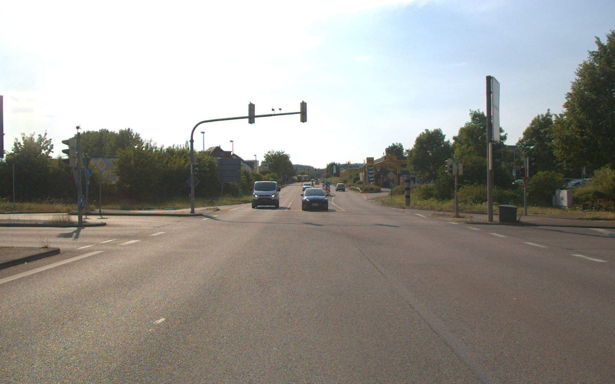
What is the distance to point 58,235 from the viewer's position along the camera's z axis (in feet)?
62.4

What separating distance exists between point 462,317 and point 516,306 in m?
1.20

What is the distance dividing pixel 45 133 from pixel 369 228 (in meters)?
37.7

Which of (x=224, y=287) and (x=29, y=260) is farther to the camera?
(x=29, y=260)

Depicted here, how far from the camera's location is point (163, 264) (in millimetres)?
11406

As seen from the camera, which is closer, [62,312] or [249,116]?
[62,312]

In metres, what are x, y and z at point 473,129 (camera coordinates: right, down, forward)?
(19.00, -6.78, 63.68)

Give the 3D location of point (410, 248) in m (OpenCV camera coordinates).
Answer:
(2.77, 1.44, 14.95)

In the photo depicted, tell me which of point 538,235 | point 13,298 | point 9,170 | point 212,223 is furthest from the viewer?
point 9,170

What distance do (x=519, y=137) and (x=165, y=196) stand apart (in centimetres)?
3539

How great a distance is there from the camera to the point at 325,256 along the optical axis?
1298cm

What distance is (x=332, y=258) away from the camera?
12.8 m

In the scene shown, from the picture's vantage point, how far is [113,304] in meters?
7.53

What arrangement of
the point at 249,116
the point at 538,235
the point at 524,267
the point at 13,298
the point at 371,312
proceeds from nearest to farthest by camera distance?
1. the point at 371,312
2. the point at 13,298
3. the point at 524,267
4. the point at 538,235
5. the point at 249,116

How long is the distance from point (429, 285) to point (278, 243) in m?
7.60

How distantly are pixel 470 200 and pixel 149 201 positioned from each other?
2825 centimetres

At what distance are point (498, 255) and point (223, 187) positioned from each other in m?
56.7

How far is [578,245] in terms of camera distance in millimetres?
15764

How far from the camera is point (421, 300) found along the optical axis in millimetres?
7851

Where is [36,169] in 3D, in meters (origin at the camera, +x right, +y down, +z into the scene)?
(-22.14, -1.76, 46.13)

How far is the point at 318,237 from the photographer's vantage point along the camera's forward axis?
18231mm

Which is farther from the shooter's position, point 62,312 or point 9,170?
point 9,170

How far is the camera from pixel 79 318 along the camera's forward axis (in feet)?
22.1
